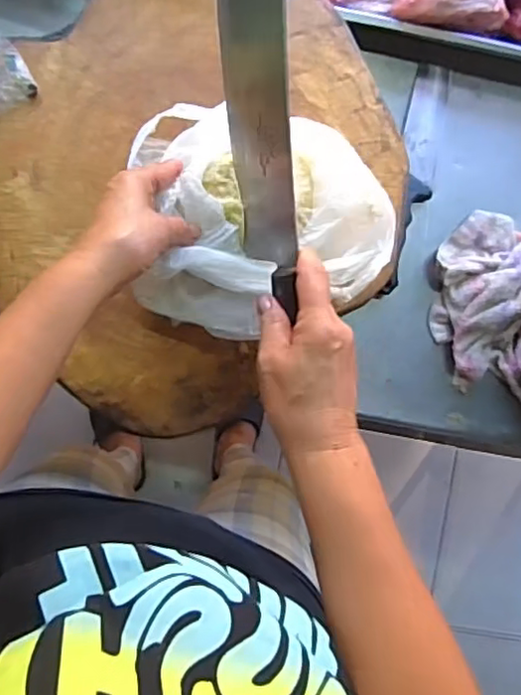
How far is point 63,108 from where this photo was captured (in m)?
0.541

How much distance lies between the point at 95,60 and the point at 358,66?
250 millimetres

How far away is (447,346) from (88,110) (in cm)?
45.4

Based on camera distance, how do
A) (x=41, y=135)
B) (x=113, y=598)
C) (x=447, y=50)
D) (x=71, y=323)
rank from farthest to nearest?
(x=447, y=50) → (x=41, y=135) → (x=71, y=323) → (x=113, y=598)

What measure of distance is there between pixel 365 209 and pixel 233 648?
1.093 feet

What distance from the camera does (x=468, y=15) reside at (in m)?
0.642

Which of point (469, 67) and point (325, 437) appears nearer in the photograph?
point (325, 437)

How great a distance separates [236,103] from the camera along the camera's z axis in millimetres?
478

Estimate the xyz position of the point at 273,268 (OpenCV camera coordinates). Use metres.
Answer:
(0.009, -0.061, 0.477)

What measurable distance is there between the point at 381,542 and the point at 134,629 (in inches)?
7.23

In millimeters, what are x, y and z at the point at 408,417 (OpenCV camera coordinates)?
(168, 79, 736)

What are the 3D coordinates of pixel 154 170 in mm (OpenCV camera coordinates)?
(-81, -135, 465)

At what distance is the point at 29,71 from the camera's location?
53.1cm

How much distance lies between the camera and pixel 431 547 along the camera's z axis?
57.55 inches

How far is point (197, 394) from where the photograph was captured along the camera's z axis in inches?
22.83

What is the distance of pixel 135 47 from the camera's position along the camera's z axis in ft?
1.800

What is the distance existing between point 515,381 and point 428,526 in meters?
0.832

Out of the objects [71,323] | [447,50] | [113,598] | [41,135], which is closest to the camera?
[113,598]

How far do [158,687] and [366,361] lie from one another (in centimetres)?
50.8

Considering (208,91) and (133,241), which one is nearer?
(133,241)

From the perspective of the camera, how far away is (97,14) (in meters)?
0.546

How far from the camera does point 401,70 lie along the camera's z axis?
0.703 metres

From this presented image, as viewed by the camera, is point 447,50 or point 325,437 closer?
point 325,437
